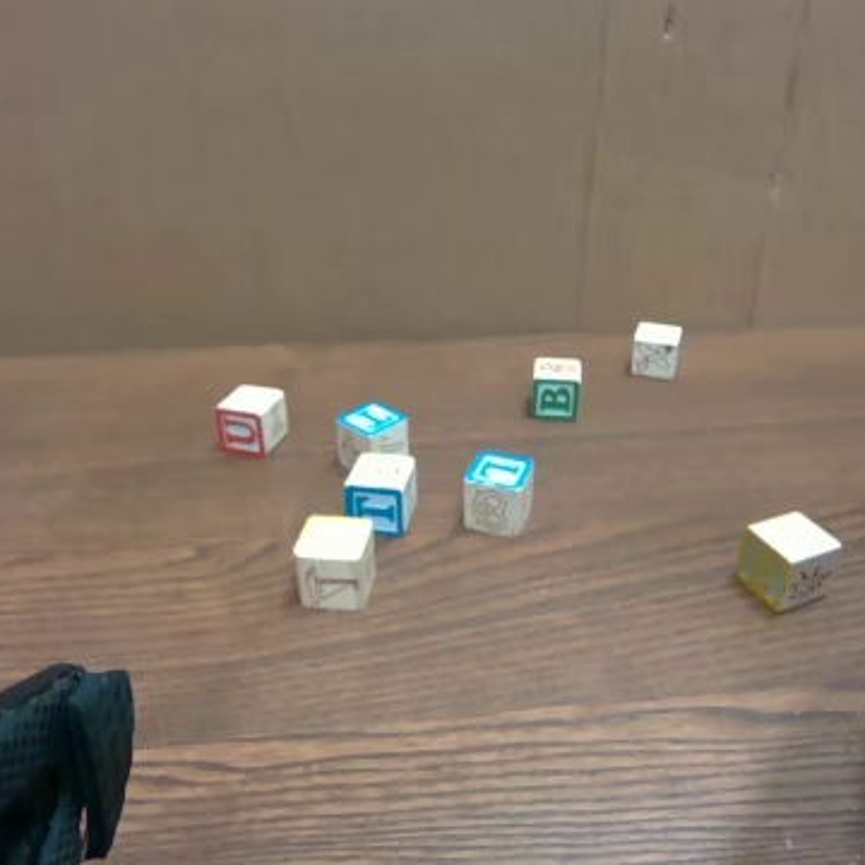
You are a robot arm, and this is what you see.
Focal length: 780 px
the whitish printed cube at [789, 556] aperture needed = 42 millimetres
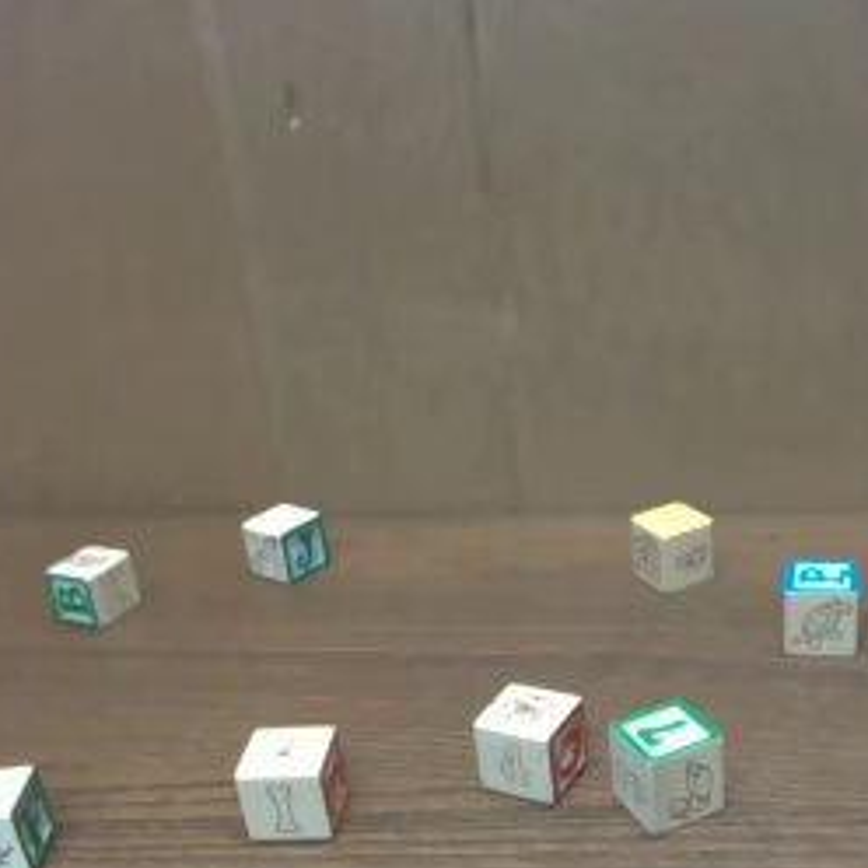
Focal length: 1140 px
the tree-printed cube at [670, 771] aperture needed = 39 millimetres
